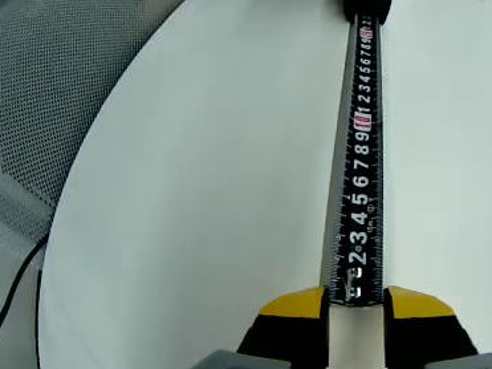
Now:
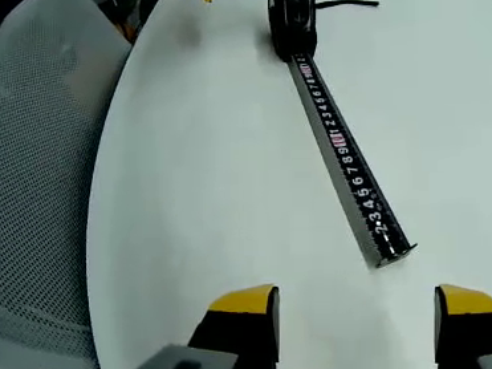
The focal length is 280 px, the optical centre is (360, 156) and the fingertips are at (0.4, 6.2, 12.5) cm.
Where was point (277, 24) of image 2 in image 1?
out of view
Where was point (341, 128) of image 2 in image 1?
[374, 108]
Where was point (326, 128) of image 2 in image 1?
[355, 103]
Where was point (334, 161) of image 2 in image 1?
[344, 139]
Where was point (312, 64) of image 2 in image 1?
[376, 30]
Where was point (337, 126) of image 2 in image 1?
[370, 105]
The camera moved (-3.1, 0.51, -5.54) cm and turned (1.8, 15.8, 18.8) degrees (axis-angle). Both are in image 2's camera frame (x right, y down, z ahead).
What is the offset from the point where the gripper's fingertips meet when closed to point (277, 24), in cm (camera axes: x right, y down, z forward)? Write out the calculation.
Same point in image 1: out of view, so can't triangulate
Depth by eye ≈ 26.1 cm
Right of the camera ≈ -8.7 cm
Down from the camera ≈ -13.8 cm
Offset = (right, down, depth) − fingertips = (-8.7, -13.8, 26.1) − (0.4, 6.2, 12.5) = (-9.1, -20.0, 13.6) cm
If I closed now, would that point be between the fingertips? no
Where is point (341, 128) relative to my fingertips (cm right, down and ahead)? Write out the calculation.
Same point in image 1: (374, 108)
Lens distortion: small
With the camera's turn undone = (374, 108) rotated by (-1.8, -15.8, -18.8) degrees = (282, 126)
Parallax in x = 282 − 341 = -59 px
Pixels from centre = 282 − 360 = -78 px
Depth = (focal length × move right − pixels from centre × move ahead) / parallax = (280 × (-3.1) − (-78) × (-5.54)) / (-59) = (-868 − 432.12) / (-59) = -1300.12 / (-59) = 22.0 cm
Right of the camera = (x − centre x) × depth / focal length = (341 − 360) × 22.0 / 280 = -1.5 cm
Down from the camera = (y − centre y) × depth / focal length = (128 − 156) × 22.0 / 280 = -2.2 cm
Offset = (right, down, depth) − fingertips = (-1.5, -2.2, 22.0) − (0.4, 6.2, 12.5) = (-1.9, -8.4, 9.5) cm
If I closed now, would that point be between the fingertips? no
